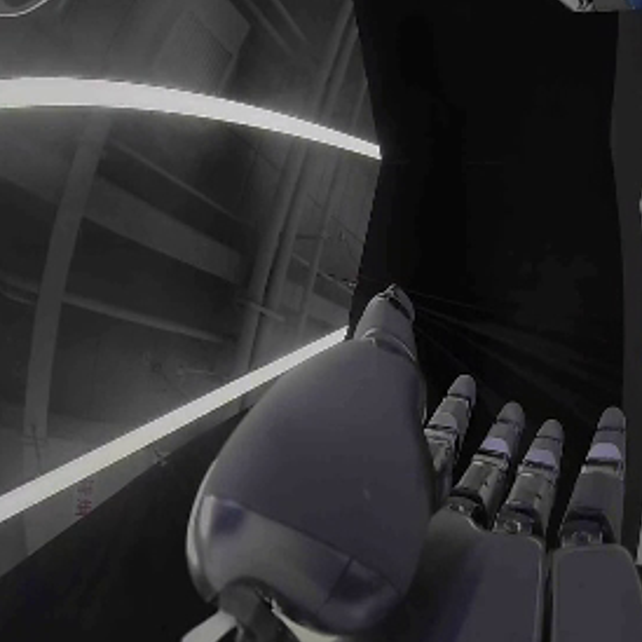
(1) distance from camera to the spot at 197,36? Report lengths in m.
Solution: 1.94 meters
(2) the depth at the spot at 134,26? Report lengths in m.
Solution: 1.62 meters
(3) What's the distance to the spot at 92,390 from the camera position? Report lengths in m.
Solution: 1.98 meters
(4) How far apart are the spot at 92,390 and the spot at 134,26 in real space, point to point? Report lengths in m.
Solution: 1.98 meters
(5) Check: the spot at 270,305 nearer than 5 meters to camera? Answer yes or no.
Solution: yes
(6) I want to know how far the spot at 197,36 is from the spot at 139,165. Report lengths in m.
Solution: 0.89 meters
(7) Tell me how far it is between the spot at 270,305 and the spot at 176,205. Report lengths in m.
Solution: 0.89 meters
